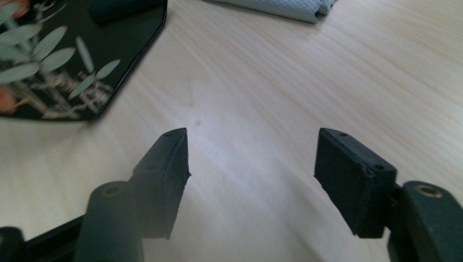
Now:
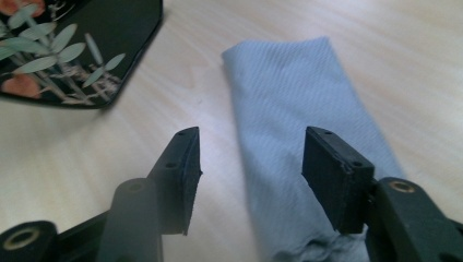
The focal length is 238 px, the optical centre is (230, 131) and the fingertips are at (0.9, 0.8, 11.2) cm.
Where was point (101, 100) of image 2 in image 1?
[88, 112]
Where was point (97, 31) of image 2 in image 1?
[90, 34]
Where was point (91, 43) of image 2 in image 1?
[82, 48]
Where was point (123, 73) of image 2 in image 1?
[117, 82]
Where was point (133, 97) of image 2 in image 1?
[125, 109]
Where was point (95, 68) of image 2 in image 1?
[85, 76]
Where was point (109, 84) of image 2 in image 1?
[100, 94]
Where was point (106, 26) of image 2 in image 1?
[101, 30]
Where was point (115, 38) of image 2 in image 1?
[110, 43]
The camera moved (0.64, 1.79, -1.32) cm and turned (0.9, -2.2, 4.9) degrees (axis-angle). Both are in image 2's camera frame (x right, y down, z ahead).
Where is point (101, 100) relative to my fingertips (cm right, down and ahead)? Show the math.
Match in image 1: (88, 112)
Lens distortion: small
With the camera's turn undone = (88, 112) rotated by (-0.9, 2.2, -4.9) degrees = (99, 128)
Parallax in y = 128 - 100 = 28 px
Pixels from centre = 128 - 131 = -3 px
Depth = (focal length * move down - pixels from centre * move ahead) / parallax = (238 * 1.79 - (-3) * (-1.32)) / 28 = (426.02 - 3.96) / 28 = 422.06 / 28 = 15.1 cm
Right of the camera = (x - centre x) * depth / focal length = (101 - 230) * 15.1 / 238 = -8.2 cm
Down from the camera = (y - centre y) * depth / focal length = (100 - 131) * 15.1 / 238 = -2.0 cm
Offset = (right, down, depth) - fingertips = (-8.2, -2.0, 15.1) - (0.9, 0.8, 11.2) = (-9.1, -2.8, 3.9) cm
Between the fingers? no
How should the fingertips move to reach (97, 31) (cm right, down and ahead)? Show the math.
Match in image 1: (90, 34)
Lens distortion: small
With the camera's turn undone = (90, 34) rotated by (-0.9, 2.2, -4.9) degrees = (95, 52)
Parallax in y = 52 - 31 = 21 px
Pixels from centre = 52 - 131 = -79 px
Depth = (focal length * move down - pixels from centre * move ahead) / parallax = (238 * 1.79 - (-79) * (-1.32)) / 21 = (426.02 - 104.28) / 21 = 321.74 / 21 = 15.3 cm
Right of the camera = (x - centre x) * depth / focal length = (97 - 230) * 15.3 / 238 = -8.6 cm
Down from the camera = (y - centre y) * depth / focal length = (31 - 131) * 15.3 / 238 = -6.4 cm
Offset = (right, down, depth) - fingertips = (-8.6, -6.4, 15.3) - (0.9, 0.8, 11.2) = (-9.5, -7.2, 4.1) cm
Between the fingers? no
